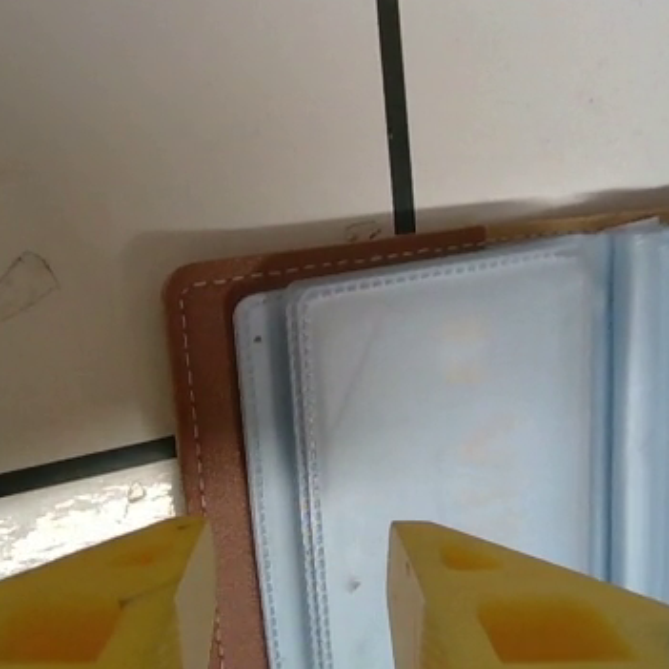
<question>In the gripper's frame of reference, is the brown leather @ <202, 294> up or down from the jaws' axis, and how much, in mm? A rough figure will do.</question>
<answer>19 mm up</answer>
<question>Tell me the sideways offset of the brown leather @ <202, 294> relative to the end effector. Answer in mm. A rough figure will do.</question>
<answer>15 mm left</answer>
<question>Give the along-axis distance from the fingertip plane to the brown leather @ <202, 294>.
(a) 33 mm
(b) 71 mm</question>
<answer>(a) 33 mm</answer>
